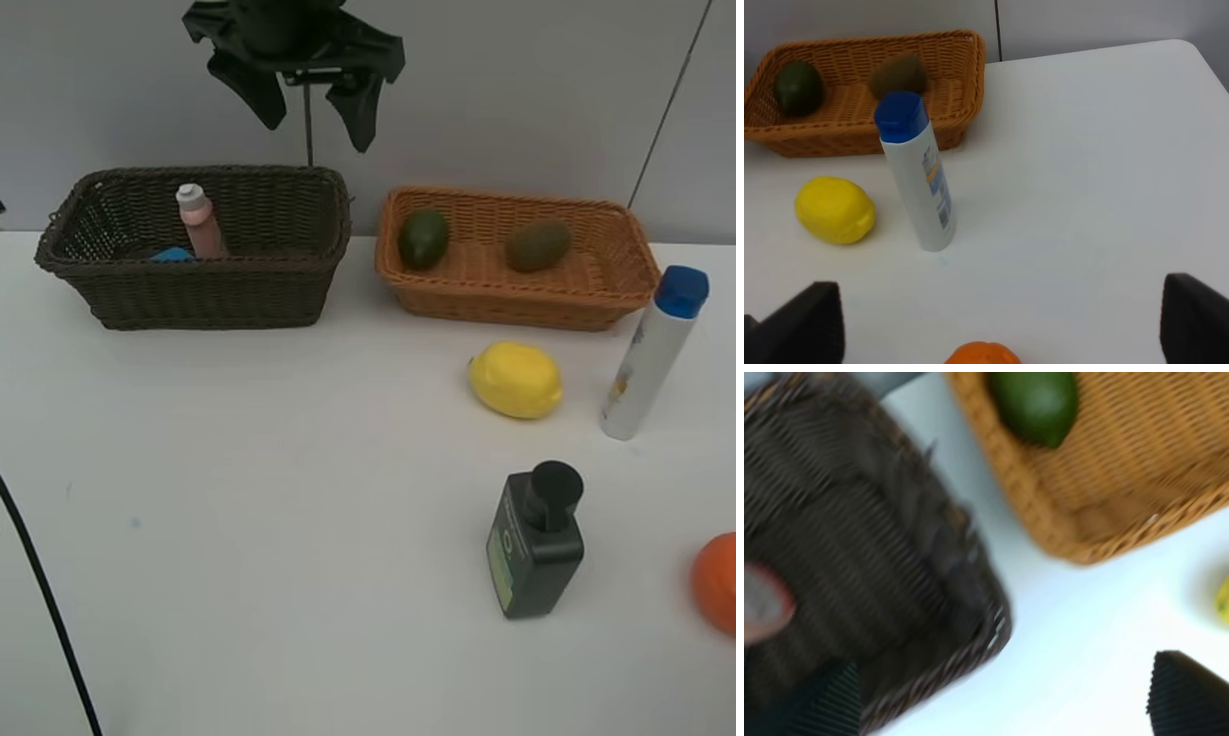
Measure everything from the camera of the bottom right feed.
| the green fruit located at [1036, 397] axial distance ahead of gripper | 227 millimetres |
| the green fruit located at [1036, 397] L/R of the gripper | right |
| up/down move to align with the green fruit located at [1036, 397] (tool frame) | 52 millimetres up |
